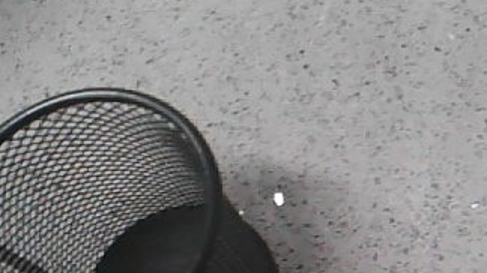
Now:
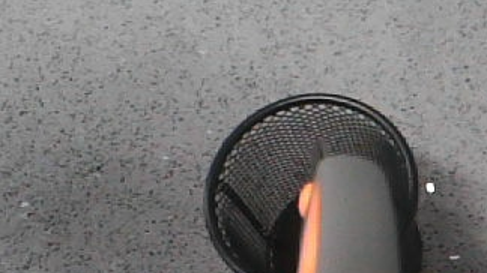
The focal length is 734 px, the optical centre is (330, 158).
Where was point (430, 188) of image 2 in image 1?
[279, 199]
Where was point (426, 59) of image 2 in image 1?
[254, 50]
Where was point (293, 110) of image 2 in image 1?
[52, 117]
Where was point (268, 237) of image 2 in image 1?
out of view
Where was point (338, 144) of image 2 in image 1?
[138, 159]
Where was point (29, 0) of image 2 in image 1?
out of view
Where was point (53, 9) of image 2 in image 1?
out of view
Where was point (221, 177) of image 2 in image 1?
out of view
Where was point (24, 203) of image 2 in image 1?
out of view
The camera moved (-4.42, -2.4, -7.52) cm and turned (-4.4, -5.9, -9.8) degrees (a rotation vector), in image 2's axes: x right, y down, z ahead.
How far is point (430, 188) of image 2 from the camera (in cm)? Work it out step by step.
Same point in image 1: (279, 199)
Lens distortion: small
Corrected for the turn = (279, 199) rotated by (4.4, 5.9, 9.8) degrees = (353, 140)
Shift in x = 353 − 430 = -77 px
Pixels from centre = 353 − 330 = 23 px
Depth = (focal length × move right − pixels from centre × move ahead) / shift = (734 × (-4.42) − 23 × (-7.52)) / (-77) = (-3244.28 − (-172.96)) / (-77) = -3071.32 / (-77) = 39.9 cm
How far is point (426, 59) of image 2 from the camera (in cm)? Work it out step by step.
Same point in image 1: (254, 50)
Lens distortion: small
Corrected for the turn = (254, 50) rotated by (4.4, 5.9, 9.8) degrees = (353, -13)
Shift in x = 353 − 426 = -73 px
Pixels from centre = 353 − 330 = 23 px
Depth = (focal length × move right − pixels from centre × move ahead) / shift = (734 × (-4.42) − 23 × (-7.52)) / (-73) = (-3244.28 − (-172.96)) / (-73) = -3071.32 / (-73) = 42.1 cm
